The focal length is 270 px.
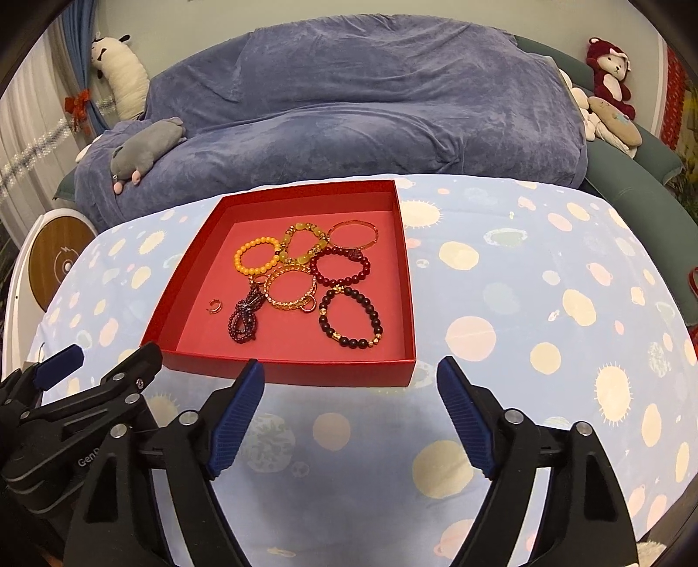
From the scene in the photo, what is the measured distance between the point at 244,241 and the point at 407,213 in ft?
0.731

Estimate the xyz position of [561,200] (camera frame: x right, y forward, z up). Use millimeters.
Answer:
(380, 355, 168)

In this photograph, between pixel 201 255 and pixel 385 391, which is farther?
pixel 201 255

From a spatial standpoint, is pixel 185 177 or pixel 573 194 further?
pixel 185 177

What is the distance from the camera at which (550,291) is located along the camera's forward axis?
0.796ft

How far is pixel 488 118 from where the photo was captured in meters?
0.733

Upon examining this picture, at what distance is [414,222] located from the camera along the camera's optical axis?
13.10 inches

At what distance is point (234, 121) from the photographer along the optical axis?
1019 millimetres

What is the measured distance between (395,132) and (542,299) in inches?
27.88

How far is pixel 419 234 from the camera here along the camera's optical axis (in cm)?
31.7

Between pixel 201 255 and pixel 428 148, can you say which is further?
pixel 428 148

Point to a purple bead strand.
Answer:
[245, 317]

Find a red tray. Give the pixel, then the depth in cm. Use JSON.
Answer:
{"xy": [288, 373], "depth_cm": 19.0}

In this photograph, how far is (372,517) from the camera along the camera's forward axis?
0.462ft

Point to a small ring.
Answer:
[214, 305]

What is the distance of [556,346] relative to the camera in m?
0.202

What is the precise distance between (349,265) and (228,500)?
25.9 cm

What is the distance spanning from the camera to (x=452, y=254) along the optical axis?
0.952 ft

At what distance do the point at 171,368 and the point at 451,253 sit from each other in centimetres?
32.7

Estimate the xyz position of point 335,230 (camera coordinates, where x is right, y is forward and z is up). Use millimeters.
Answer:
(-19, 332, 78)

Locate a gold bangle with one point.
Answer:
(291, 290)
